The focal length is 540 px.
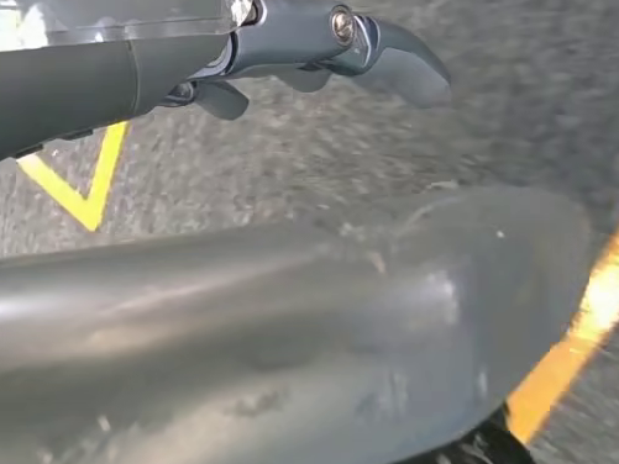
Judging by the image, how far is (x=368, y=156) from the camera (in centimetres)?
38.7

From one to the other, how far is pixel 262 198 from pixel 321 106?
0.10m

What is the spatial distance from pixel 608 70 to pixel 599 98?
15mm

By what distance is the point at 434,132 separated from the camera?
356mm

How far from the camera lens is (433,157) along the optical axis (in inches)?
14.20

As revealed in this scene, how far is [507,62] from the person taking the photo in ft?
1.05

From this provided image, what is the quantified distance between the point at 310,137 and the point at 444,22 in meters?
0.13

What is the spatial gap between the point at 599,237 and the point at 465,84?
0.403ft

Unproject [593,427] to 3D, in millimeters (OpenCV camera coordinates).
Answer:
(183, 126, 348)

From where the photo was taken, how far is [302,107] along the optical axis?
40.8 centimetres

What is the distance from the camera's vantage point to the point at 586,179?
1.028 ft

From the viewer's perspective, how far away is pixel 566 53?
0.30 metres

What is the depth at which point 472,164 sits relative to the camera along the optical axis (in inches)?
13.72

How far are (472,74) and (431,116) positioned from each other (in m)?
0.04

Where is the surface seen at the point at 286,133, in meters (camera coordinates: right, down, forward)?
(-0.019, -0.078, 0.422)

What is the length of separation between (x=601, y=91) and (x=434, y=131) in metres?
0.10

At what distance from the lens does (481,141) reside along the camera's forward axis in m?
0.34

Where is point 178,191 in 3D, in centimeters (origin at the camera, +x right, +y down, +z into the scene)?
(-12.5, -3.9, 50.9)
